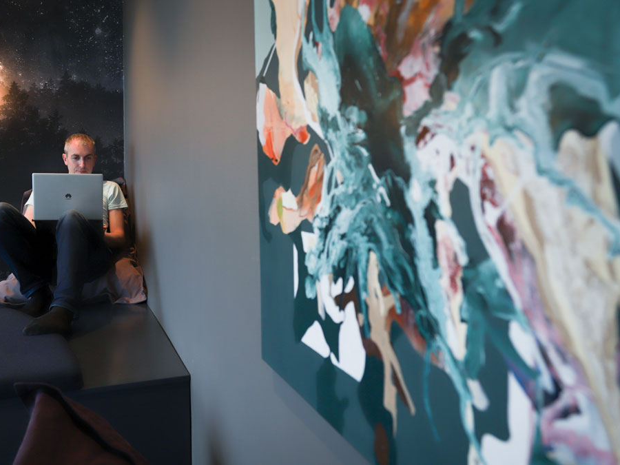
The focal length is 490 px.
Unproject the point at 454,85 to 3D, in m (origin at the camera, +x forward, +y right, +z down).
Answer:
(0.41, 0.12, -0.12)

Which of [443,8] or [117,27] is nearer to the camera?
[443,8]

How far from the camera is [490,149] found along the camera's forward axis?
38cm

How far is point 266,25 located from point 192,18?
84 centimetres

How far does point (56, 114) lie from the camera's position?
153 inches

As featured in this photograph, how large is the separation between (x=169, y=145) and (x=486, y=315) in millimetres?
1967

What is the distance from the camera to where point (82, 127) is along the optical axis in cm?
398

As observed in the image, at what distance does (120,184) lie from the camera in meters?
3.65

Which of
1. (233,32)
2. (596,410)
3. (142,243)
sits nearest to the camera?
(596,410)

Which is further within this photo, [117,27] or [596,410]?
[117,27]

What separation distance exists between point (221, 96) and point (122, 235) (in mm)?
2188

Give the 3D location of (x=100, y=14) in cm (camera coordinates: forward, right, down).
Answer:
(400, -174, -182)

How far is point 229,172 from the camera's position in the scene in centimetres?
118

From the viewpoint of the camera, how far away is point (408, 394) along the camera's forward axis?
49cm

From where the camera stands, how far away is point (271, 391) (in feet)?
3.10

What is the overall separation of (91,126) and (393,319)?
411 cm

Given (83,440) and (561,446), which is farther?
(83,440)

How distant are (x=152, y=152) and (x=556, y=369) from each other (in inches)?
104

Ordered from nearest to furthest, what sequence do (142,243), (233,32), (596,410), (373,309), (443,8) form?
(596,410) → (443,8) → (373,309) → (233,32) → (142,243)

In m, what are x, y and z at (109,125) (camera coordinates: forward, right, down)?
(4.06, -1.69, -0.90)

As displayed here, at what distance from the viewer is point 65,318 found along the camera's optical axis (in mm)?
2180

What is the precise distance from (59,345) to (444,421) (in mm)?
1800

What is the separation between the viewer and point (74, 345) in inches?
82.7
